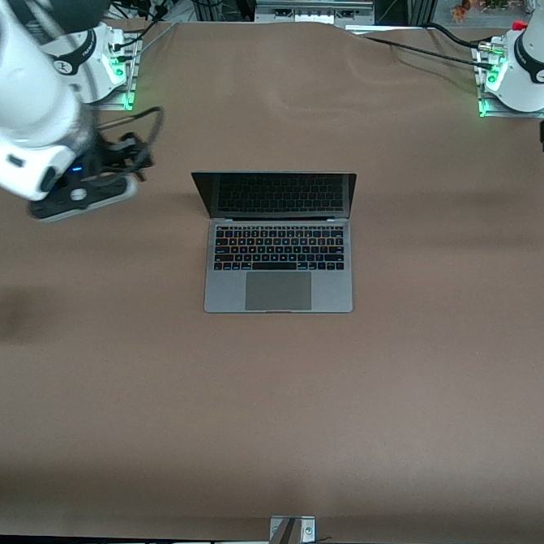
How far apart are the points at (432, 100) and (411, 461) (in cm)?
82.7
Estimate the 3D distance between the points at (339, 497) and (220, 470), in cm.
22.8
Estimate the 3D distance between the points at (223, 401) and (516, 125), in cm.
91.3
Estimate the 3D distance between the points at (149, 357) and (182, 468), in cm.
22.6
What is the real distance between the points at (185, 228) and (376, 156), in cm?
46.2
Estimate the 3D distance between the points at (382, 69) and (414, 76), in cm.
8.0
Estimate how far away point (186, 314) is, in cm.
108.9
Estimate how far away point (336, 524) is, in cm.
96.3
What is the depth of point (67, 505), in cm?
97.2
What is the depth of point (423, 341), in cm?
107.4
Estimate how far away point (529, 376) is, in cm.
104.8
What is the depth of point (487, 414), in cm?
102.3
